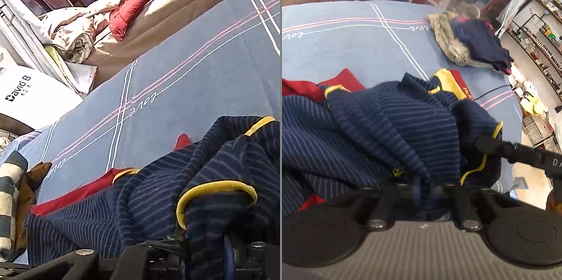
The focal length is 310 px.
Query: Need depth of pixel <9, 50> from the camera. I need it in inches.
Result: 54.0 in
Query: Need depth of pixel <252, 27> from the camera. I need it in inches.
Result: 16.0 in
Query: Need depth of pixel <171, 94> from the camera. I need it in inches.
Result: 18.0 in
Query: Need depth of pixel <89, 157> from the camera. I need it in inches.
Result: 21.3 in
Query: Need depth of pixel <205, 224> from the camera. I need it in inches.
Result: 4.8 in
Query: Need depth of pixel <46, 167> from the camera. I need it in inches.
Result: 26.2 in
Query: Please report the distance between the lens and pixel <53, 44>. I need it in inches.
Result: 52.8 in
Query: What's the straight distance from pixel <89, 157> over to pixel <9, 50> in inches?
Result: 43.0 in
